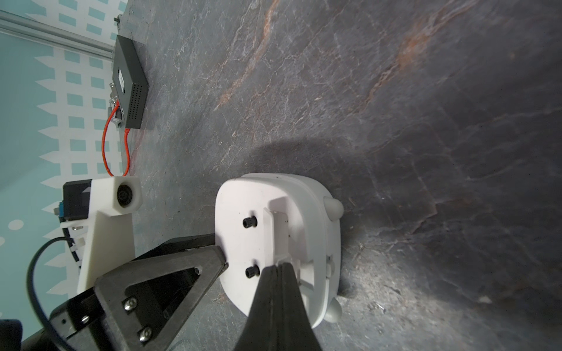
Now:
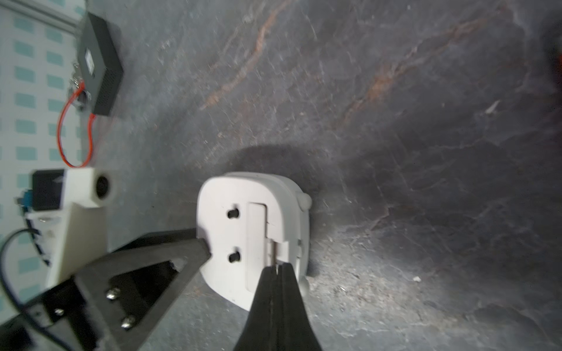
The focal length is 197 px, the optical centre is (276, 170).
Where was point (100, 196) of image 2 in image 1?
[122, 204]
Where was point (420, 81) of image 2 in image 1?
[472, 30]
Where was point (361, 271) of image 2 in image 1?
[403, 286]
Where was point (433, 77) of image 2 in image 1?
[493, 21]
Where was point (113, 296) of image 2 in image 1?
[129, 307]
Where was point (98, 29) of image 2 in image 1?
[126, 49]
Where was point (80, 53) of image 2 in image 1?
[114, 74]
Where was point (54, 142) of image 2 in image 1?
[100, 156]
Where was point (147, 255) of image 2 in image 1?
[162, 263]
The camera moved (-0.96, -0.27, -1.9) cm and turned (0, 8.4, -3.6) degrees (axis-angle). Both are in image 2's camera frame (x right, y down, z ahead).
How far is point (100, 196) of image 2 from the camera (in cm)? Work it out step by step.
In image 1: (122, 204)
Lens distortion: small
Corrected for the turn = (122, 204) rotated by (0, -8.4, 3.6) degrees = (67, 197)
Shift in x = 67 - 100 = -33 px
Pixels from centre = 67 - 276 = -209 px
Depth = (focal length * move right - pixels from centre * move ahead) / shift = (197 * (-0.96) - (-209) * (-1.9)) / (-33) = (-189.12 - 397.1) / (-33) = -586.22 / (-33) = 17.8 cm
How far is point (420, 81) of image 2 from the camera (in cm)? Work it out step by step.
In image 1: (472, 30)
Lens distortion: small, but non-square pixels can throw off triangulation
Estimated depth ≈ 11.5 cm
